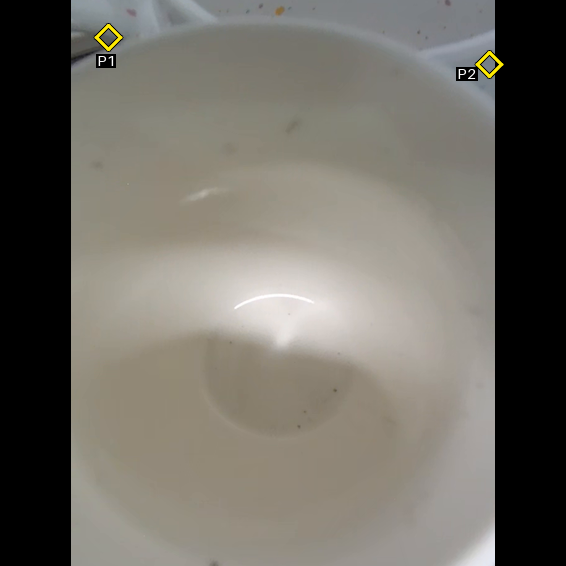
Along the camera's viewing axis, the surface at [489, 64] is 8.0 centimeters out.
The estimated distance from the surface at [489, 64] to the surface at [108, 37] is 7.7 centimeters.
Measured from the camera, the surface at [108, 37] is 10.0 centimeters away.
